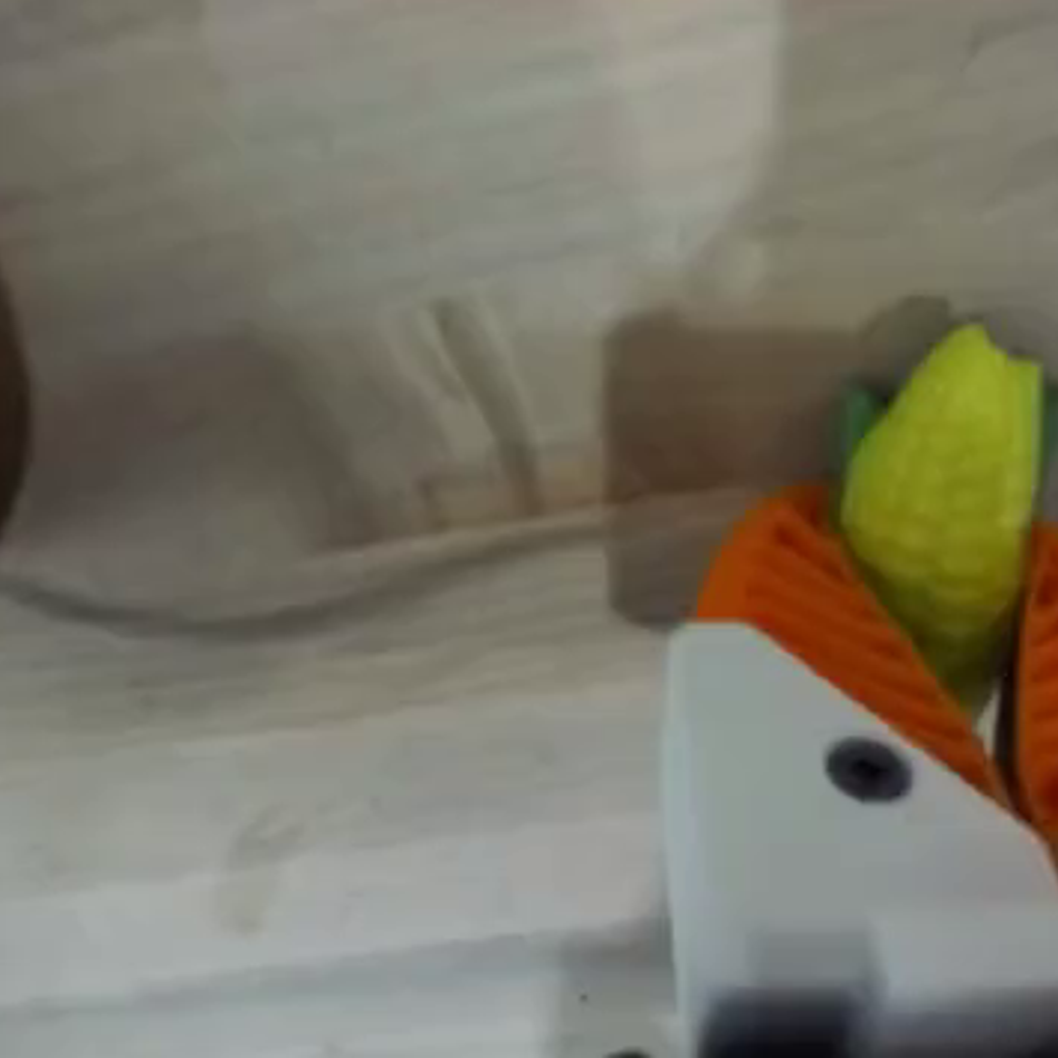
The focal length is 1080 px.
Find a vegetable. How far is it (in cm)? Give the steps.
Position in the image: (949, 505)
Edges: (839, 491), (1028, 533)
Size in the image = sqrt((1028 - 839)^2 + (533 - 491)^2) = 194 px
Physical size ≈ 3.2 cm
Distance from the camera = focal length * physical size / size in the image = 1080 * 3.2 / 194 = 17.8 cm
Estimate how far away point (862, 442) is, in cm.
18.9
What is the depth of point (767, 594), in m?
0.164
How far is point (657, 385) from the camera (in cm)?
18.5
